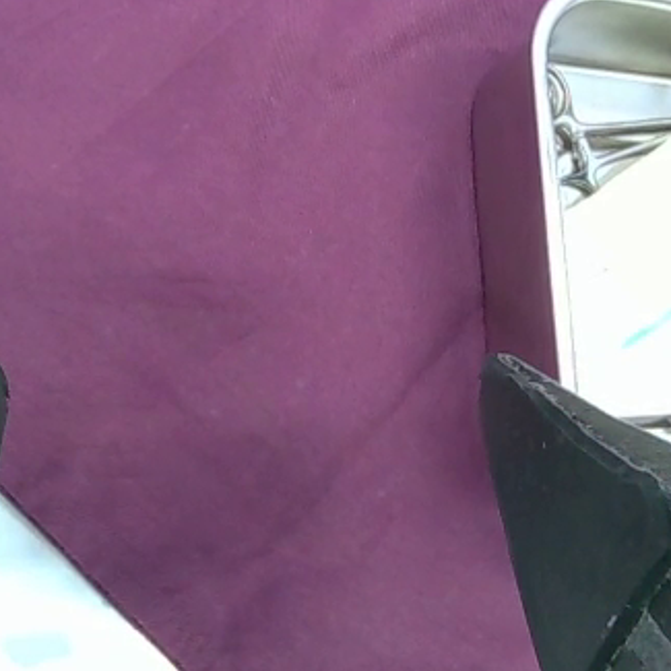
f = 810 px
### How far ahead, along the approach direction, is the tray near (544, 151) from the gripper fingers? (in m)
0.072 m

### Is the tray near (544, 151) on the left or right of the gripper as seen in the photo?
right

